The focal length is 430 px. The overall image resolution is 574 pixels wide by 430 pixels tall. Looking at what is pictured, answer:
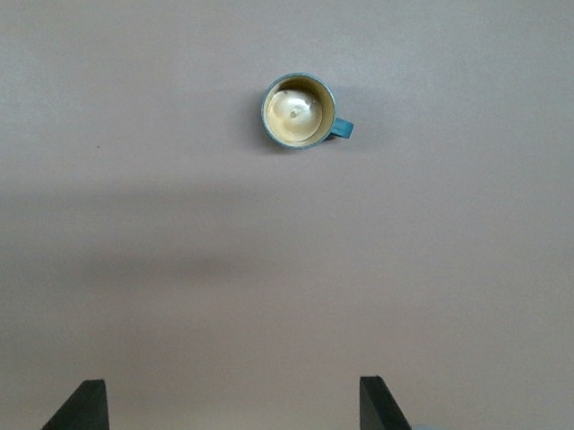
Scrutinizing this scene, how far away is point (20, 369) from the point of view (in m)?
0.632

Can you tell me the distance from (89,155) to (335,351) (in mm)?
450

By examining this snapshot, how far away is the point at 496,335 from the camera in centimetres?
63.7

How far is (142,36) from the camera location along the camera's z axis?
0.544 m

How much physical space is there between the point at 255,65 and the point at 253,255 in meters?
0.254

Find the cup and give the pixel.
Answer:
[298, 112]

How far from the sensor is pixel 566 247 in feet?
2.009

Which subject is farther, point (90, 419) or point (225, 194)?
point (225, 194)

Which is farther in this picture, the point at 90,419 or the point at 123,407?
the point at 123,407

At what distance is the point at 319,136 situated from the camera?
0.532 metres

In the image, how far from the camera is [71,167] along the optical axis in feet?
1.886

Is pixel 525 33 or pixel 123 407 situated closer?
pixel 525 33

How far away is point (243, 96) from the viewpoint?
56.3cm

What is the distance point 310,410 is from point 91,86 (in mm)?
565

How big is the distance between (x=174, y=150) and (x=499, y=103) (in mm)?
428

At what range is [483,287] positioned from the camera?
0.622 m

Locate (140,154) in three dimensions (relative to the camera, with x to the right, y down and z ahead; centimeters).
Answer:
(-19.9, -8.2, 57.4)

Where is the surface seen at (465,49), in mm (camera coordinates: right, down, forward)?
(225, -209, 557)
